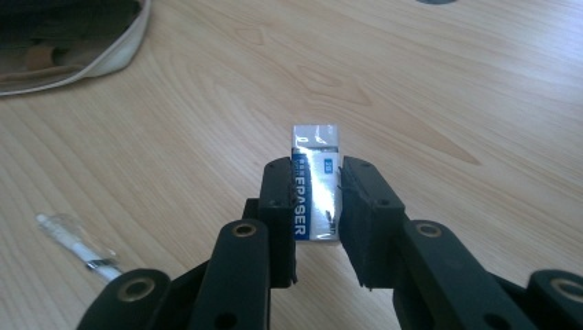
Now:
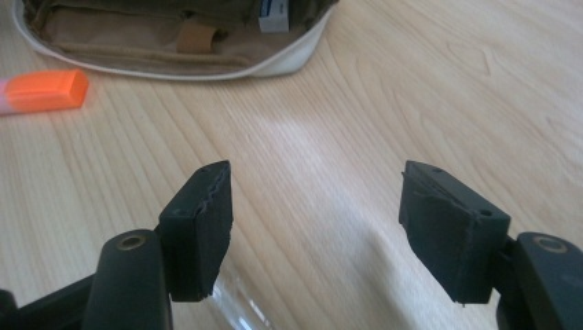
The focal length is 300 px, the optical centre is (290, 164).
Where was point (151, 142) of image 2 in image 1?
[12, 149]
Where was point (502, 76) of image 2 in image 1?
[271, 44]
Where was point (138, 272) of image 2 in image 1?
on the gripper
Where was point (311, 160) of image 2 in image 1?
[135, 131]
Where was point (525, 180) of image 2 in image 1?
[280, 108]
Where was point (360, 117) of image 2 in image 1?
[171, 94]
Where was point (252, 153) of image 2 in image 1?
[92, 138]
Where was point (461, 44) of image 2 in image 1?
[245, 28]
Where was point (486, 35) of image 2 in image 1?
[262, 18]
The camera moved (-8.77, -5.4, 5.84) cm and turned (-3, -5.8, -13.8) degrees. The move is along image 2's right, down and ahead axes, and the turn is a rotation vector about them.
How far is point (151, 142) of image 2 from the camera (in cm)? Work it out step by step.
Same point in image 1: (12, 149)
Lens distortion: small
Without the rotation = (12, 149) rotated by (3, 5.8, 13.8) degrees = (74, 77)
Parallax in x = 74 - 151 = -77 px
Pixels from centre = 74 - 290 = -216 px
Depth = (focal length × move right - pixels from centre × move ahead) / parallax = (300 × (-8.77) - (-216) × 5.84) / (-77) = (-2631 - (-1261.44)) / (-77) = -1369.56 / (-77) = 17.8 cm
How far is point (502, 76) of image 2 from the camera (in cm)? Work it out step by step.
Same point in image 1: (271, 44)
Lens distortion: small
Without the rotation = (271, 44) rotated by (3, 5.8, 13.8) degrees = (333, 28)
Parallax in x = 333 - 502 = -169 px
Pixels from centre = 333 - 290 = 43 px
Depth = (focal length × move right - pixels from centre × move ahead) / parallax = (300 × (-8.77) - 43 × 5.84) / (-169) = (-2631 - 251.12) / (-169) = -2882.12 / (-169) = 17.1 cm
